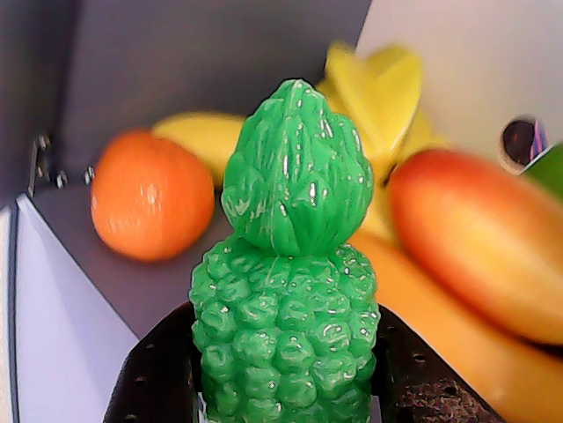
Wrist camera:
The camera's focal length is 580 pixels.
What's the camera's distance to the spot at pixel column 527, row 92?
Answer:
about 32.9 cm
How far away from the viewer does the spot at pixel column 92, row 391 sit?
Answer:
about 24.1 cm
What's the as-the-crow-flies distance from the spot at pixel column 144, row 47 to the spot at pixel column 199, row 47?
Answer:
about 3.1 cm
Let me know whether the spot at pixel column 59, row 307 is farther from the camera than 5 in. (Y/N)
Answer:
Y
